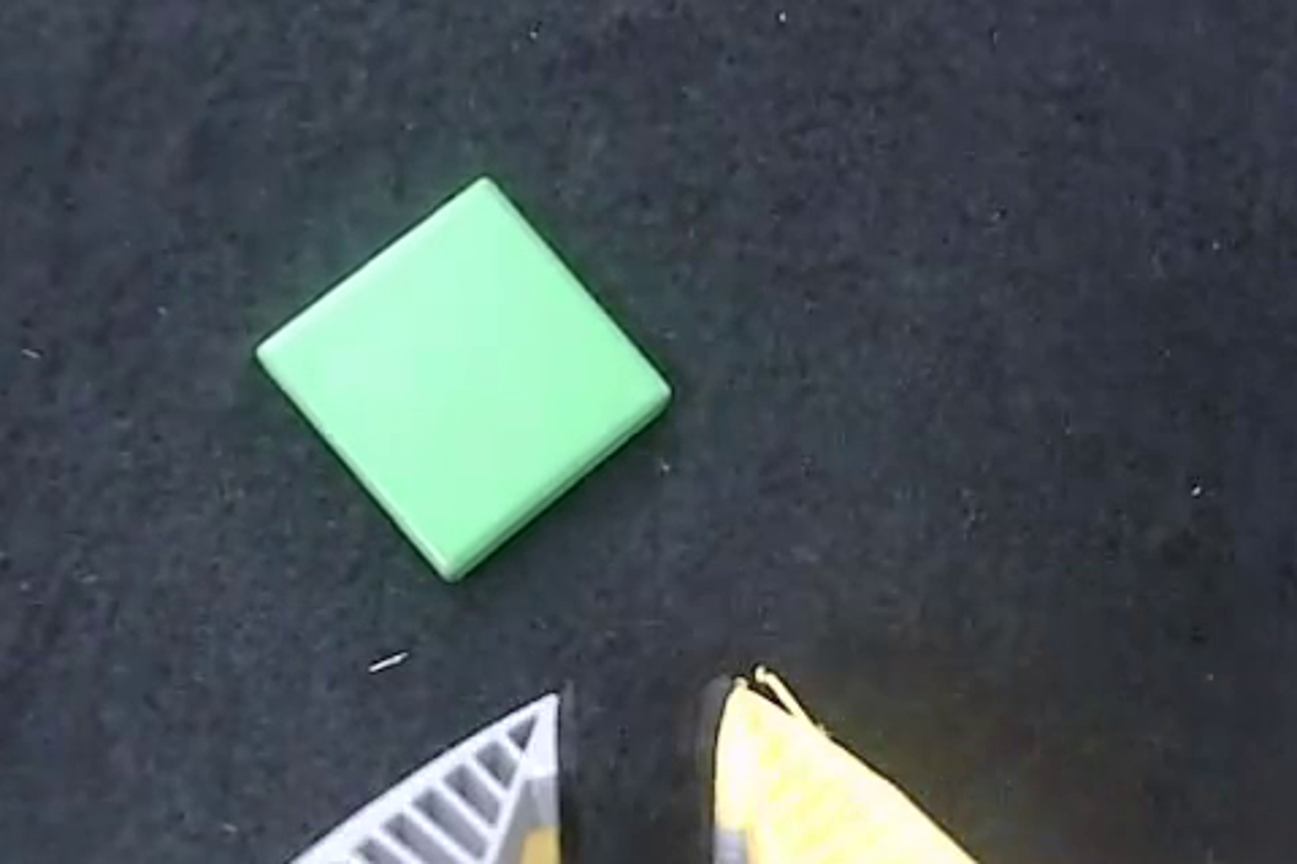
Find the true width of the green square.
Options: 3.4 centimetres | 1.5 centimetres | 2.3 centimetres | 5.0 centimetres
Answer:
3.4 centimetres
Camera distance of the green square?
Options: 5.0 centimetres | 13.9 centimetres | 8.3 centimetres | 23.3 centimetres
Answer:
13.9 centimetres
